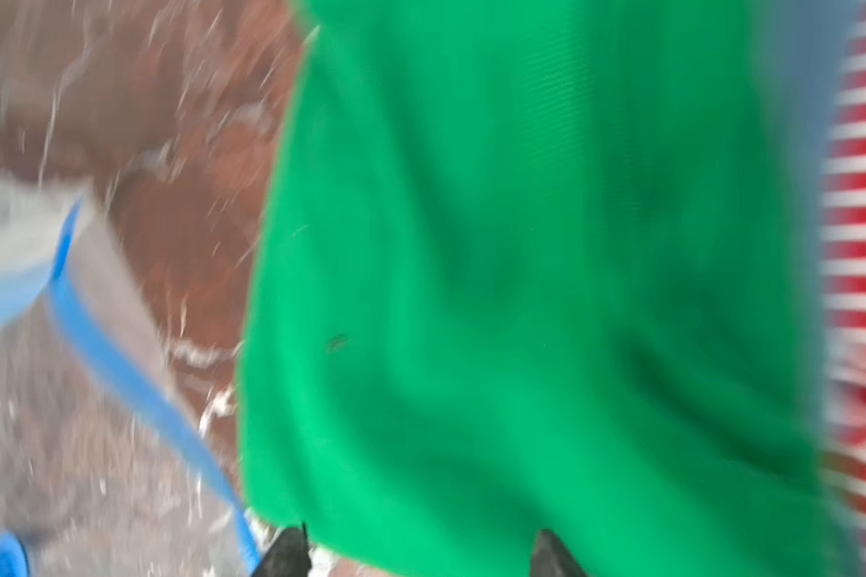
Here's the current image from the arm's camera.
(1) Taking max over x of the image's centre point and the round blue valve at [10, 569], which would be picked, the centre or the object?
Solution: the centre
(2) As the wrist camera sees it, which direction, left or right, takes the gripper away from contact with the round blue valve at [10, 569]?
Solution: right
